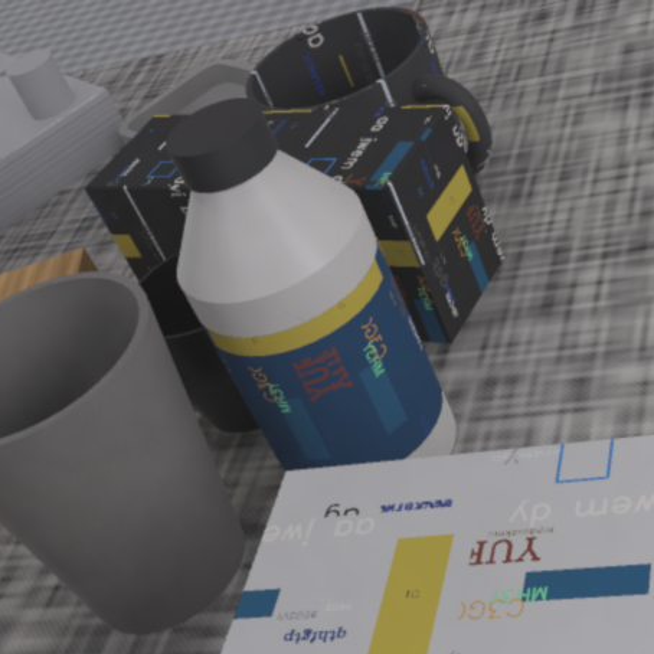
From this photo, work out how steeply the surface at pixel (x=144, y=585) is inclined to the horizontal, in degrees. roughly 83°
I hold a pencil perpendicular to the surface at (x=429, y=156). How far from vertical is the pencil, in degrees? roughly 90°
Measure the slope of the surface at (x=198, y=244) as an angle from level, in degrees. roughly 57°
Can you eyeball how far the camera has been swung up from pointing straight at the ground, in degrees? roughly 56°
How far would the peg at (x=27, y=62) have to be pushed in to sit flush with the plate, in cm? roughly 3 centimeters
